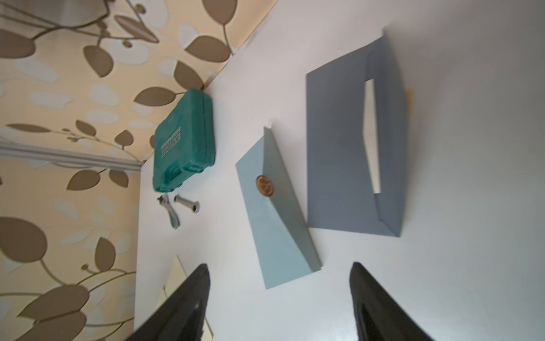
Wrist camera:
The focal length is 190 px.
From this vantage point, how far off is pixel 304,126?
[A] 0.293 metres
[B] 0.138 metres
A
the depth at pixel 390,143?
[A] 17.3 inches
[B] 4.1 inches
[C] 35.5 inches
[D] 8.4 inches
D
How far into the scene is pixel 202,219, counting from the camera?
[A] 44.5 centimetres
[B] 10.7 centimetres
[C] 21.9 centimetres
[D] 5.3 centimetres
A
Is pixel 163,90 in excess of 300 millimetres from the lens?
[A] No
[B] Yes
B
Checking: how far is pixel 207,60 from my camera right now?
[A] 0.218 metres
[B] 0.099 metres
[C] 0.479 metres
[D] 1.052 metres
C
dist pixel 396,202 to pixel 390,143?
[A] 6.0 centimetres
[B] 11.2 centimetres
A
